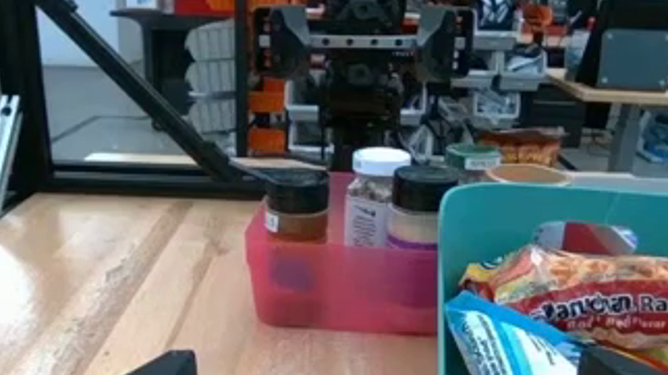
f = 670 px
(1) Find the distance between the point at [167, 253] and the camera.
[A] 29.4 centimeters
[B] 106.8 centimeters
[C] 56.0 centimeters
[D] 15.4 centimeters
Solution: [C] 56.0 centimeters
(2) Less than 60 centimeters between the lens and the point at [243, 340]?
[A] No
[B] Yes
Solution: [B] Yes
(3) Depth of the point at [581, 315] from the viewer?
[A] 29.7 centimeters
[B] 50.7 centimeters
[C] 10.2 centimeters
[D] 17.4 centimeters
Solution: [A] 29.7 centimeters
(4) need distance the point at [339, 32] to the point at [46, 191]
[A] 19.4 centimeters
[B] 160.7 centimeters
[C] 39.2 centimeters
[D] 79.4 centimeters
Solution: [C] 39.2 centimeters
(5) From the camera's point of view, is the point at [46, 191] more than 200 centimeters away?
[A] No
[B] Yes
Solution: [A] No
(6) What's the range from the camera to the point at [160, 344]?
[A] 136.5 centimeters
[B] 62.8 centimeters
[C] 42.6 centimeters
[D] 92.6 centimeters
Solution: [C] 42.6 centimeters
